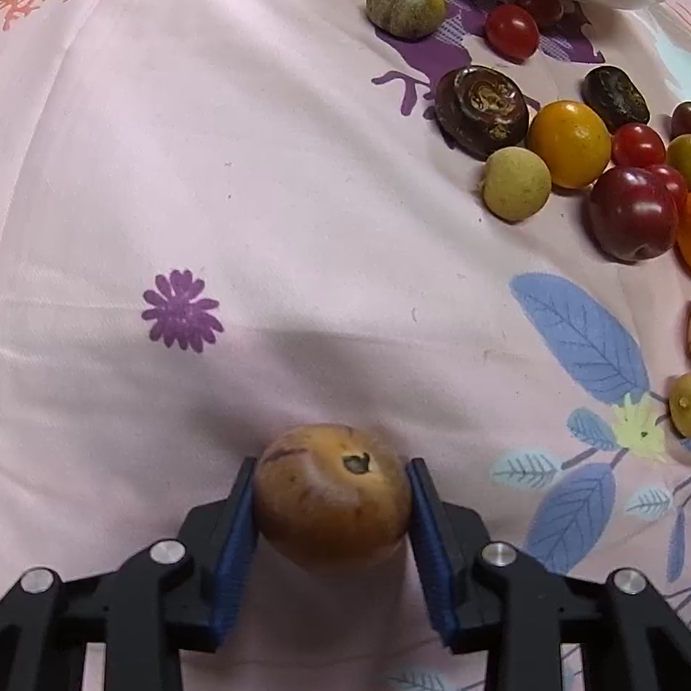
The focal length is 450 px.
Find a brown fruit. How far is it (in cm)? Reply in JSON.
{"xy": [333, 496], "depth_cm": 9.4}
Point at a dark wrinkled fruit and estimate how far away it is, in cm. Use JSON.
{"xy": [478, 105], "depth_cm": 15.2}
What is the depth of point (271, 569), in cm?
11.9
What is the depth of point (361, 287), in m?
0.144
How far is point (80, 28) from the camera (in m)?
0.159
